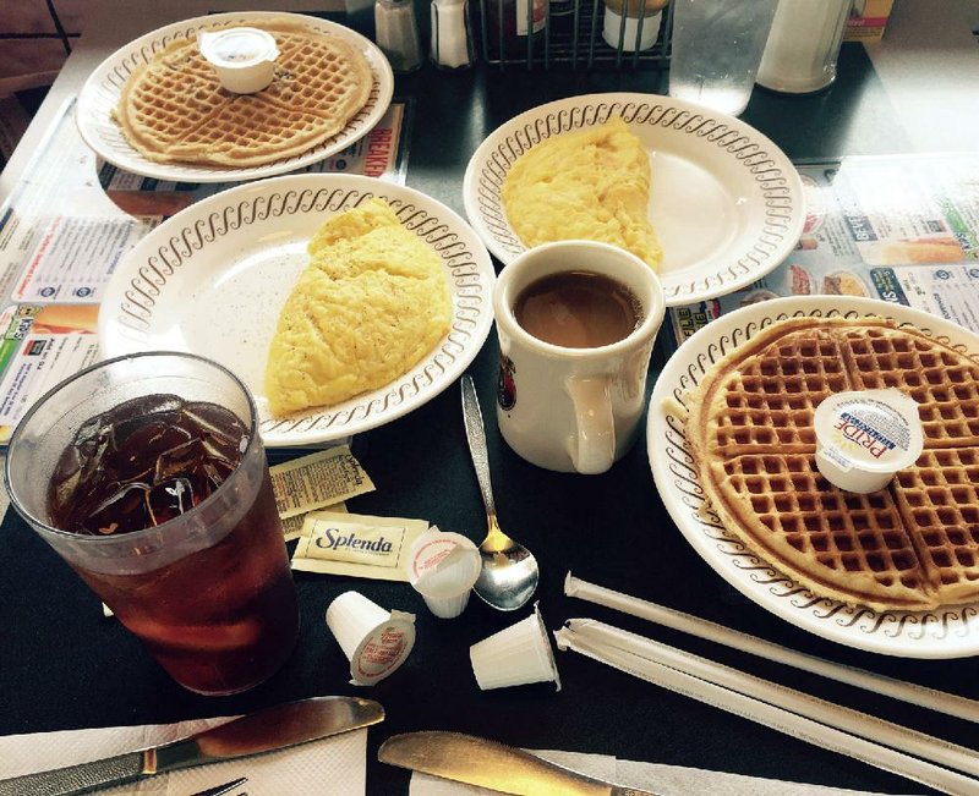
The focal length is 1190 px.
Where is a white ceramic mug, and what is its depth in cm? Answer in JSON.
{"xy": [567, 378], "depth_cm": 55.6}
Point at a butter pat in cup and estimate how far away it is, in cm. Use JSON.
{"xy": [867, 438], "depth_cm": 56.6}
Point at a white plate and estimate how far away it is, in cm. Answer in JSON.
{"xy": [253, 280], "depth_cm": 71.8}
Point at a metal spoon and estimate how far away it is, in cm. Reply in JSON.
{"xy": [497, 547], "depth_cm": 58.4}
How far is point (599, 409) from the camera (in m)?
0.552
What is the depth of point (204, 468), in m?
0.506
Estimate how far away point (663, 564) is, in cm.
58.6
